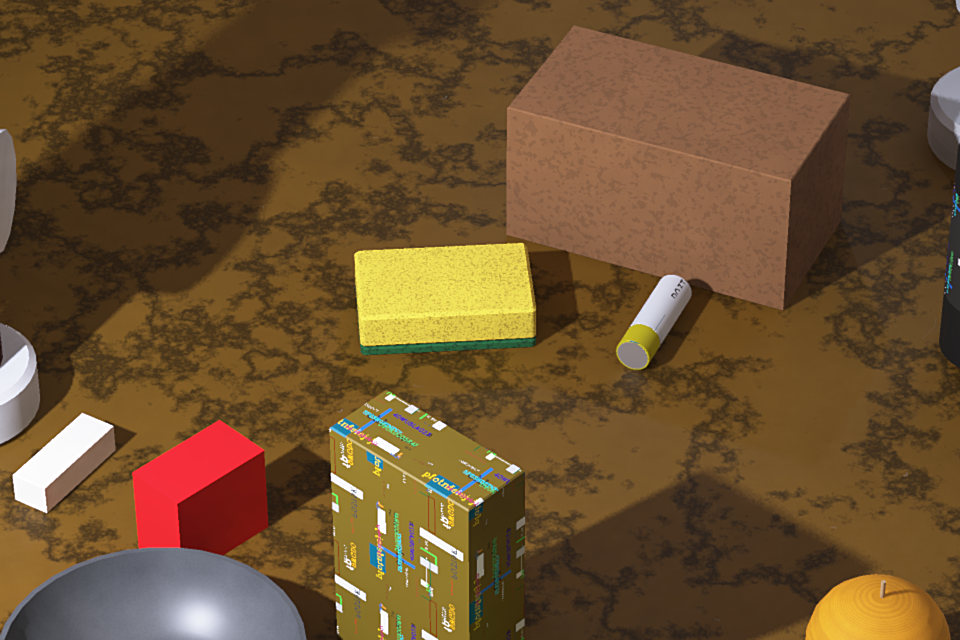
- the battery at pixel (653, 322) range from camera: 2.1 m
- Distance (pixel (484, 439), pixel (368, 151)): 0.3 m
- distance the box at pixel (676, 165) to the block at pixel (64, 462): 0.4 m
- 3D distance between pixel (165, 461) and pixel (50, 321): 0.2 m
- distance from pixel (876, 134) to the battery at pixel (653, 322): 0.3 m
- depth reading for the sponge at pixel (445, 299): 2.1 m
